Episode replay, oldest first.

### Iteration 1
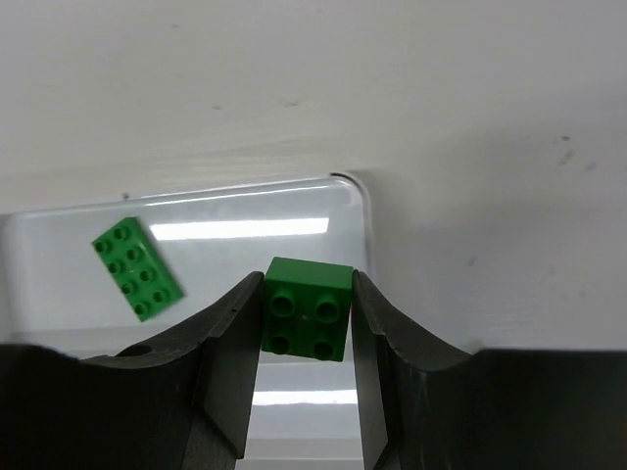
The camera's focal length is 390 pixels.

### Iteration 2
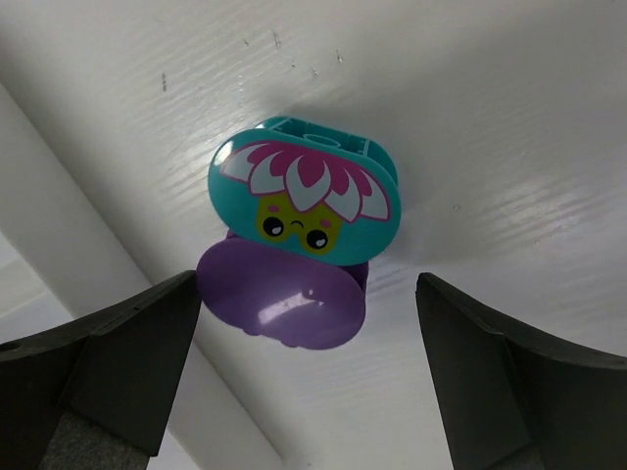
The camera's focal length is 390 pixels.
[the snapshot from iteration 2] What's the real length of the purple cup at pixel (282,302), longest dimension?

Looks like 61 mm.

